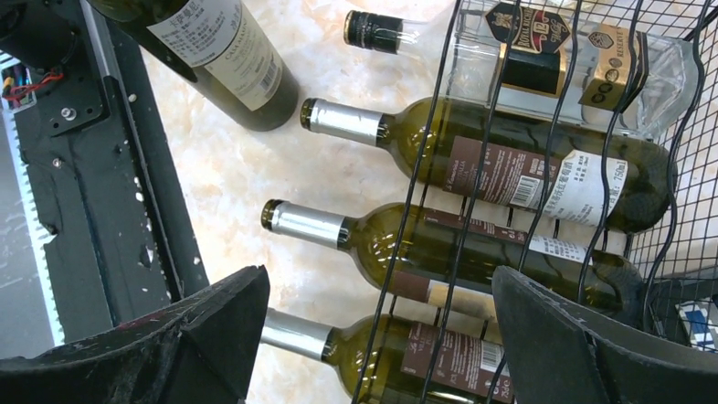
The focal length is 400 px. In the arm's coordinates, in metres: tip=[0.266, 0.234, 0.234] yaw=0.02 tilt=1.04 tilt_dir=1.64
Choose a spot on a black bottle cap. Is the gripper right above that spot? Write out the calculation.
Black bottle cap: pixel (372, 29)
Going straight down, the gripper lands at: (397, 283)
Offset right in the image ~ -0.022 m
Offset up in the image ~ 0.214 m
Image right, in the arm's axes = (cos(yaw), sin(yaw)) = (cos(0.02), sin(0.02)) = (1.000, 0.020)
Image up, in the arm's axes = (-sin(yaw), cos(yaw)) = (-0.020, 1.000)
Move = offset right * image right + offset up * image up = -0.022 * (1.000, 0.020) + 0.214 * (-0.020, 1.000) = (-0.026, 0.214) m
Target = tip + move = (0.266, 0.234) + (-0.026, 0.214) = (0.240, 0.448) m
Length of the move = sqrt((-0.026)**2 + 0.214**2) = 0.216 m
Lined up (within 0.02 m)? 0.216 >= 0.02, so no
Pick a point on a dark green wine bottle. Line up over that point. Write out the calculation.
Dark green wine bottle: pixel (329, 345)
Going straight down, the gripper lands at: (397, 283)
Offset right in the image ~ -0.054 m
Offset up in the image ~ -0.047 m
Image right, in the arm's axes = (cos(yaw), sin(yaw)) = (cos(0.02), sin(0.02)) = (1.000, 0.020)
Image up, in the arm's axes = (-sin(yaw), cos(yaw)) = (-0.020, 1.000)
Move = offset right * image right + offset up * image up = -0.054 * (1.000, 0.020) + (-0.047) * (-0.020, 1.000) = (-0.053, -0.048) m
Target = tip + move = (0.266, 0.234) + (-0.053, -0.048) = (0.213, 0.186) m
Length of the move = sqrt((-0.053)**2 + (-0.048)**2) = 0.072 m
Lined up already (within 0.02 m)? 0.072 >= 0.02, so no
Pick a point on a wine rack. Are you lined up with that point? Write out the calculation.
Wine rack: pixel (698, 249)
Going straight down, the gripper lands at: (397, 283)
Offset right in the image ~ 0.261 m
Offset up in the image ~ 0.031 m
Image right, in the arm's axes = (cos(yaw), sin(yaw)) = (cos(0.02), sin(0.02)) = (1.000, 0.020)
Image up, in the arm's axes = (-sin(yaw), cos(yaw)) = (-0.020, 1.000)
Move = offset right * image right + offset up * image up = 0.261 * (1.000, 0.020) + 0.031 * (-0.020, 1.000) = (0.260, 0.036) m
Target = tip + move = (0.266, 0.234) + (0.260, 0.036) = (0.526, 0.270) m
Length of the move = sqrt(0.260**2 + 0.036**2) = 0.262 m
Lined up (within 0.02 m)? 0.262 >= 0.02, so no
